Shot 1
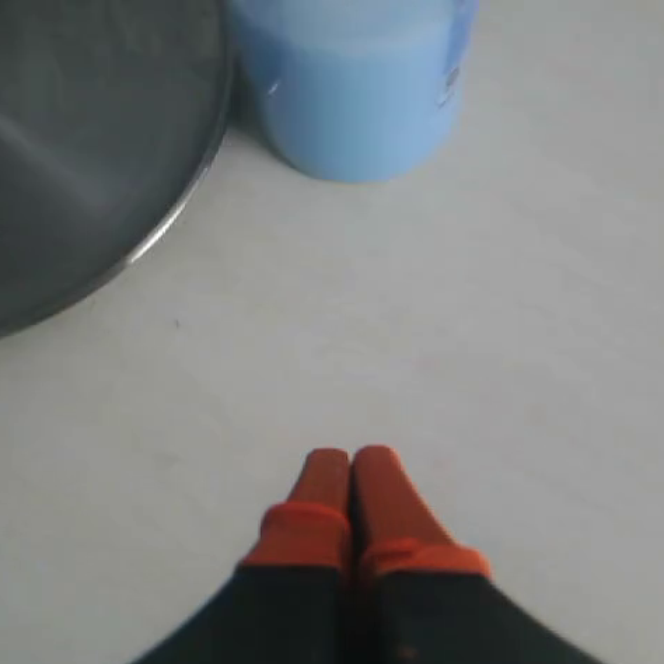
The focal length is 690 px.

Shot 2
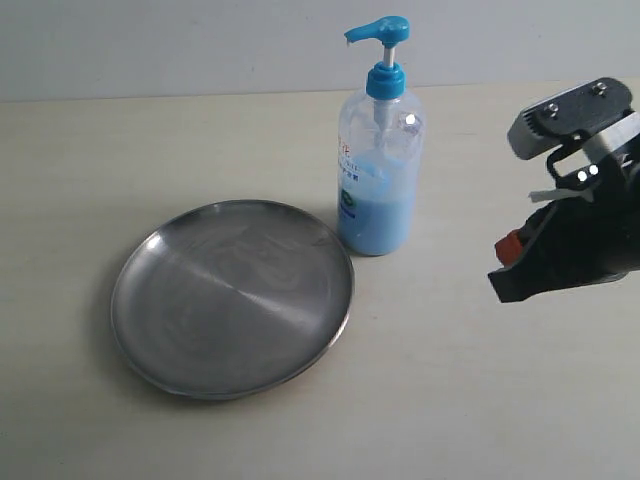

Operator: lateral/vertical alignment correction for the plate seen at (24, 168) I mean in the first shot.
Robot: Left: 0.126 m / up: 0.029 m.
